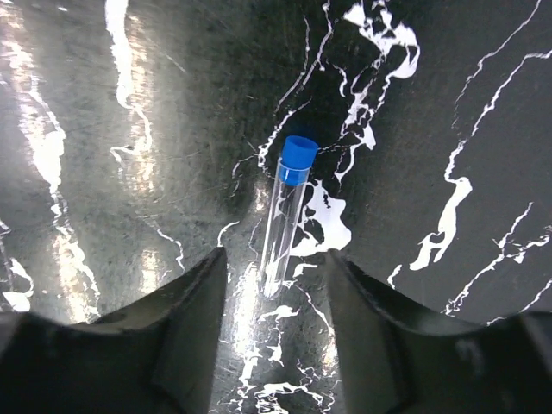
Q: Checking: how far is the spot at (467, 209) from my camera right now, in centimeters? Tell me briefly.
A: Measured from the camera, the spot at (467, 209) is 14.7 cm away.
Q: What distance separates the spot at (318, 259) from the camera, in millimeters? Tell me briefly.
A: The spot at (318, 259) lies at roughly 167 mm from the camera.
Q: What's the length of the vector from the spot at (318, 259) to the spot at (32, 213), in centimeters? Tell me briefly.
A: The distance separating the spot at (318, 259) and the spot at (32, 213) is roughly 14.2 cm.
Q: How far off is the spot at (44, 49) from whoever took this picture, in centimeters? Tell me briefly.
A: Looking through the camera, the spot at (44, 49) is about 12.2 cm away.
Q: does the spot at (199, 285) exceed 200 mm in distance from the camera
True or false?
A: False.
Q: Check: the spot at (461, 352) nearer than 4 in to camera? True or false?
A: True.
